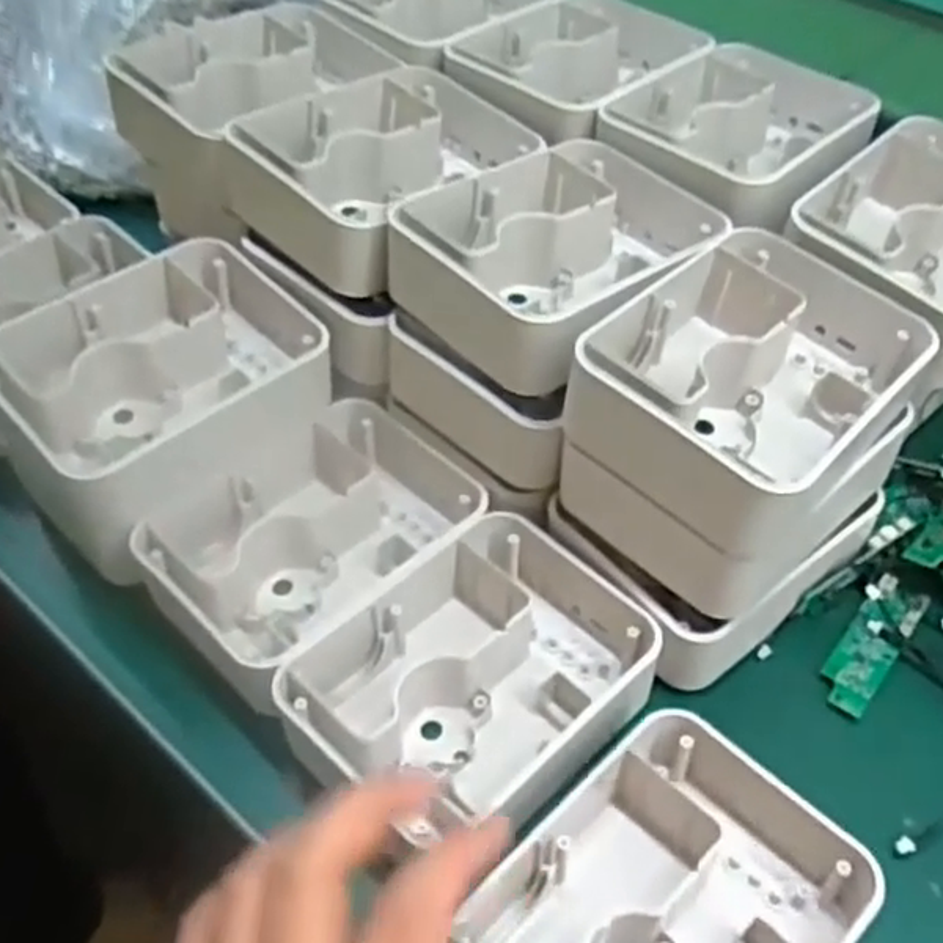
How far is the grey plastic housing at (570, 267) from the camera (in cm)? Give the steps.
Edge pixels: (441, 343), (638, 163)
Physical size ~ 11.8 cm
Apparent size = sqrt((638 - 441)**2 + (343 - 163)**2) = 267 px
Focal length ~ 1030 px
Depth = focal length * physical size / apparent size = 1030 * 11.8 / 267 = 45.5 cm
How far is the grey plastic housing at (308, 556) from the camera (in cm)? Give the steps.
Edge pixels: (189, 642), (409, 430)
Physical size ~ 13.4 cm
Apparent size = sqrt((409 - 189)**2 + (642 - 430)**2) = 306 px
Depth = focal length * physical size / apparent size = 1030 * 13.4 / 306 = 45.1 cm
